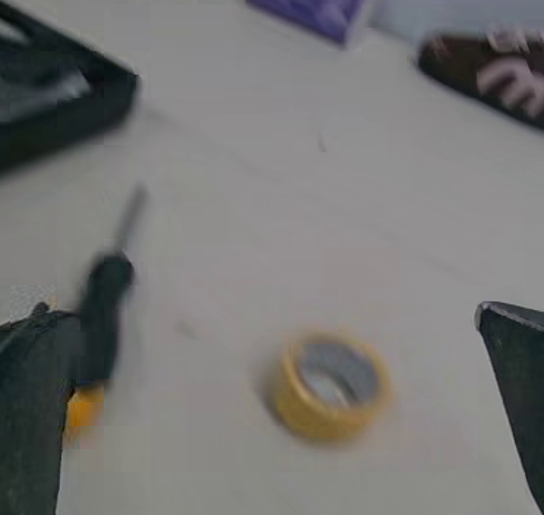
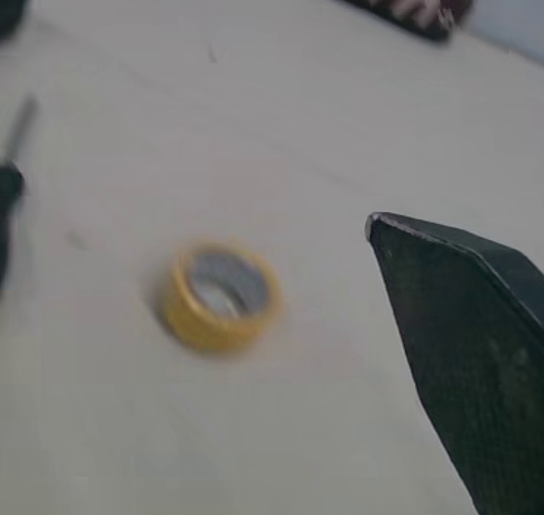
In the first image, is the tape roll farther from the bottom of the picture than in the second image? no
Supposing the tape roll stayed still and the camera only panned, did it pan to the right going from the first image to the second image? yes
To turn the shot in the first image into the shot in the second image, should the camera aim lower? yes
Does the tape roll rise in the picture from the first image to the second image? yes
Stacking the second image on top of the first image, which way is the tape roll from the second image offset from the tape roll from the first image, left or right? left
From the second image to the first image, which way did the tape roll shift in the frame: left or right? right
